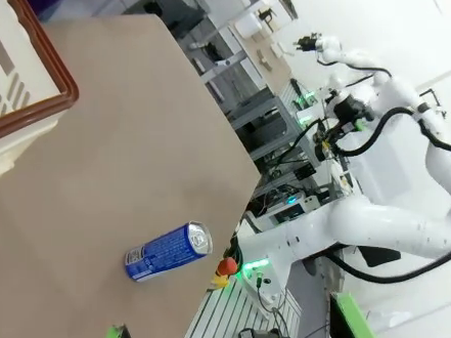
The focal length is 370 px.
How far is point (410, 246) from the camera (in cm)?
82.8
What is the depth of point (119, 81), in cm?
67.8
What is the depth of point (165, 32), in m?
0.95
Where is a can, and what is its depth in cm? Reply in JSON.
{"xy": [184, 245], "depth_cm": 46.7}
